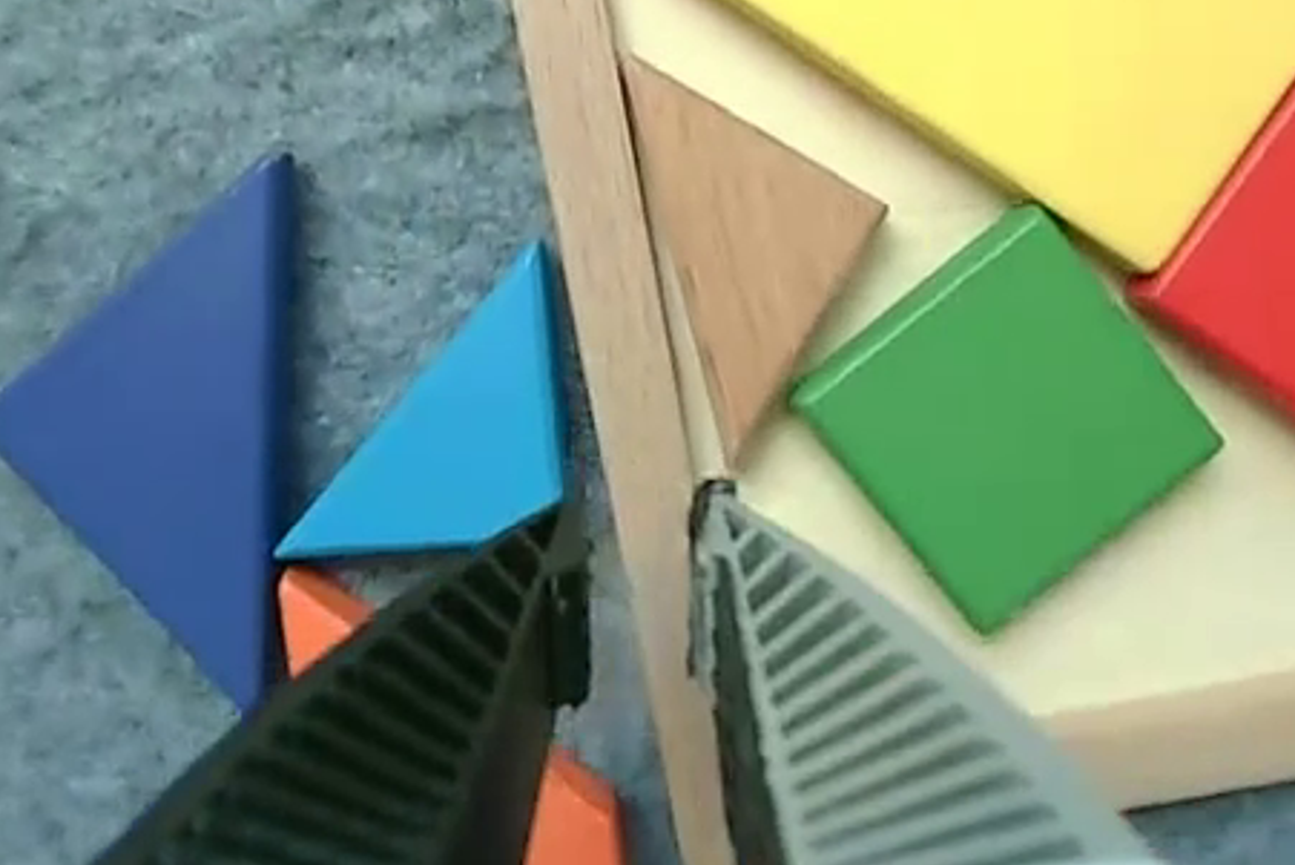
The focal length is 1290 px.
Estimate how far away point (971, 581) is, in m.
0.15
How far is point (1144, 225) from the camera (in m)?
0.14
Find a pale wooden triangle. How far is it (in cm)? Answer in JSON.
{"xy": [765, 234], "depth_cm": 14.6}
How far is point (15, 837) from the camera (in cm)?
16.2
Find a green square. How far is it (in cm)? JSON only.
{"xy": [1003, 412], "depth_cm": 14.6}
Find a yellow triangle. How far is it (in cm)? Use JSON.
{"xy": [1092, 10], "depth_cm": 14.2}
